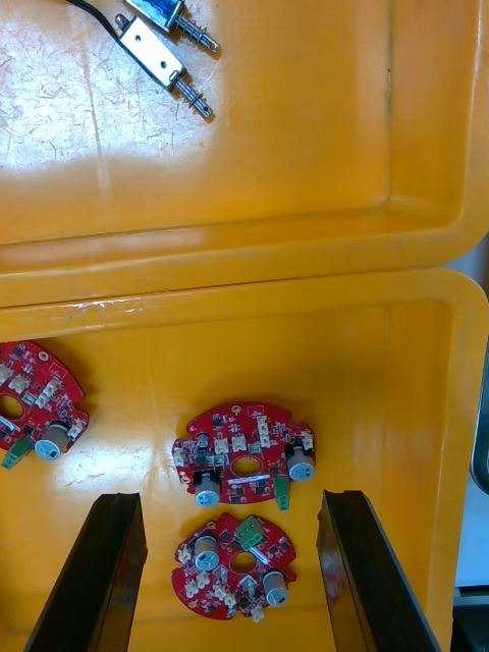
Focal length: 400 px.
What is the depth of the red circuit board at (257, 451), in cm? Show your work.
Actual size: about 8.8 cm
Edge pixels: (173, 457), (313, 448)
Size in pixels = sqrt((313 - 173)^2 + (457 - 448)^2) = 140 px
Distance = focal length * actual size / size in pixels = 400 * 8.8 / 140 = 25.1 cm
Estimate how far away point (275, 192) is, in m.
0.22
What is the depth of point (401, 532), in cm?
25.5
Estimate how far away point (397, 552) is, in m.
0.27
